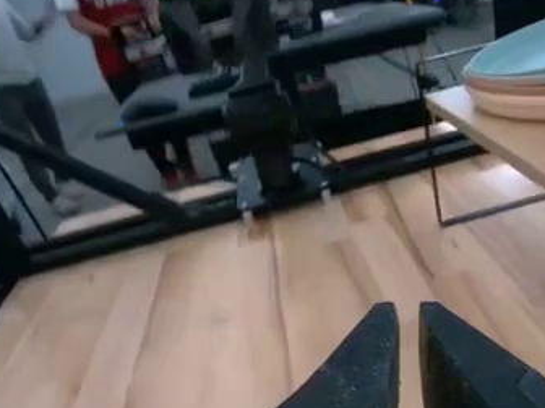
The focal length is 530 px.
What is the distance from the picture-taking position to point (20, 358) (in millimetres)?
564

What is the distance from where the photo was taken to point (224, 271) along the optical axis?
61.1cm

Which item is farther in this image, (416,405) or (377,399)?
(416,405)

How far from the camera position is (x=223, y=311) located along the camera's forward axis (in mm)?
533

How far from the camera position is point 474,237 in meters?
0.523

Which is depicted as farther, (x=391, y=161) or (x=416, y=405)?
(x=391, y=161)

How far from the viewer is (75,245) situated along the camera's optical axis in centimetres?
76.2

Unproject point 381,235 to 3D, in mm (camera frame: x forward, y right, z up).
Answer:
(582, 124, -36)

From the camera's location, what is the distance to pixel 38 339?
0.589m

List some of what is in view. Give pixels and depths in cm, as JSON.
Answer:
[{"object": "table", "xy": [213, 318], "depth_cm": 52.8}]

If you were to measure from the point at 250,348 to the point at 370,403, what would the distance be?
1.364 feet

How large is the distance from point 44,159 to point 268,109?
27.1 centimetres

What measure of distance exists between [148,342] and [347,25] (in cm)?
89.5

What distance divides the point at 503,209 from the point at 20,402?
50.9 cm

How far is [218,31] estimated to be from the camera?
1.648 ft

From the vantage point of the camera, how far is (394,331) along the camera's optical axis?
89mm

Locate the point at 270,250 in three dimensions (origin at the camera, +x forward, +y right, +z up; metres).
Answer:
(0.626, -0.001, -0.055)

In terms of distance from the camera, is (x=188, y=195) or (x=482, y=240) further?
(x=188, y=195)
